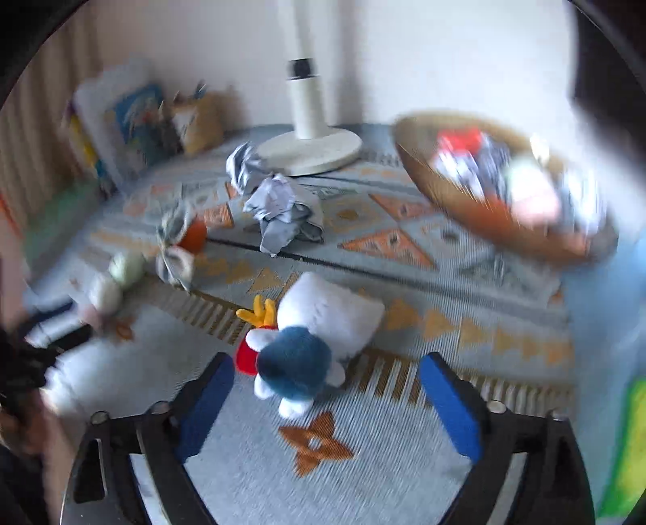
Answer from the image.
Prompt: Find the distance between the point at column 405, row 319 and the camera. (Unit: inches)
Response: 6.2

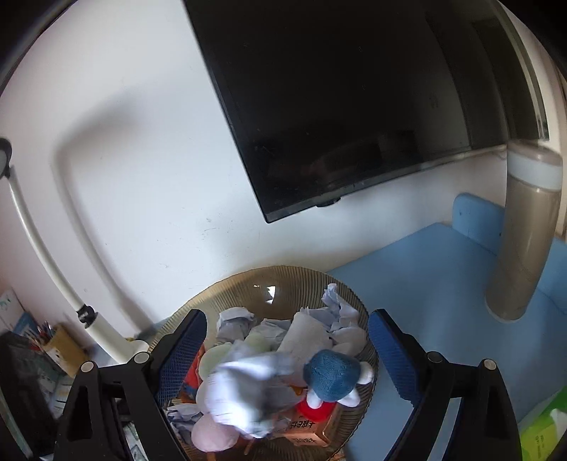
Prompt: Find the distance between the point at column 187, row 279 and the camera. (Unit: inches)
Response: 14.2

